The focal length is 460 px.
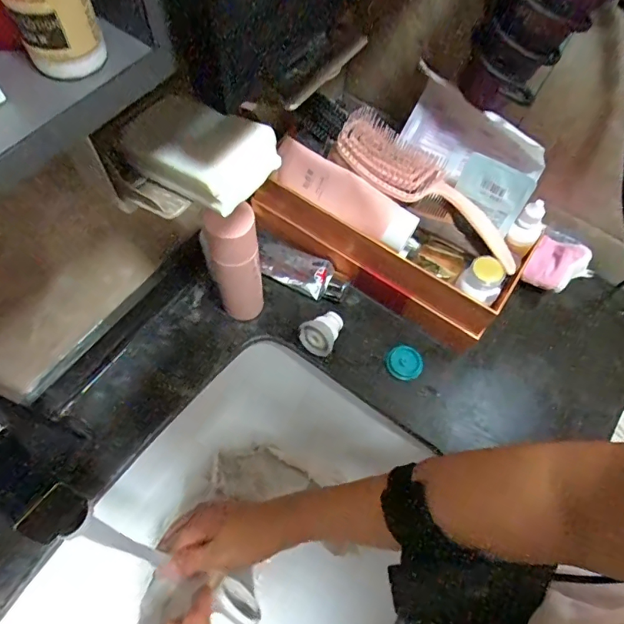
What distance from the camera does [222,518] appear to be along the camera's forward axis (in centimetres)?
42.9

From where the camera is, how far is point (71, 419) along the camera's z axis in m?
0.469

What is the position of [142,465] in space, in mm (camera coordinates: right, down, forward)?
(-209, 189, 570)

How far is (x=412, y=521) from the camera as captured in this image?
36.9 cm

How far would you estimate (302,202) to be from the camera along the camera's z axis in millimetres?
521

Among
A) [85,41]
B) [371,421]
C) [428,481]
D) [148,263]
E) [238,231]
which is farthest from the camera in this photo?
[371,421]

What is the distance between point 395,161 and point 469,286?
0.153 m

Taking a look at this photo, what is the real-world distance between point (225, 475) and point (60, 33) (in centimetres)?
53.2

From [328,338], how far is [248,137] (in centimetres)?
26.6

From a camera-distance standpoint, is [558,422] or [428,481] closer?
[428,481]

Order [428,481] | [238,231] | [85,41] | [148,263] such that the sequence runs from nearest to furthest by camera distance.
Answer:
1. [85,41]
2. [428,481]
3. [238,231]
4. [148,263]

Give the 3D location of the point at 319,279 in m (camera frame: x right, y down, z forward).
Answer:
(0.009, -0.040, 0.569)

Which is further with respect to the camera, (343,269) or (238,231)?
(343,269)

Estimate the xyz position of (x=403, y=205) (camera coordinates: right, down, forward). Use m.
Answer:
(0.096, -0.112, 0.486)

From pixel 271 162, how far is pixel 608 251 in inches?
19.39

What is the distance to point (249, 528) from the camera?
420 mm

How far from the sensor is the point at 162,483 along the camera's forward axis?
580 mm

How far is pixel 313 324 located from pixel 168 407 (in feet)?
0.622

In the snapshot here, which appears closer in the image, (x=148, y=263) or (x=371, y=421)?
(x=148, y=263)

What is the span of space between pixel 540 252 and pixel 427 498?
0.362 metres

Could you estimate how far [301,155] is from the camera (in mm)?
506

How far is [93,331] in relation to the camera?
490mm

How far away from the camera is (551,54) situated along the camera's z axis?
400mm
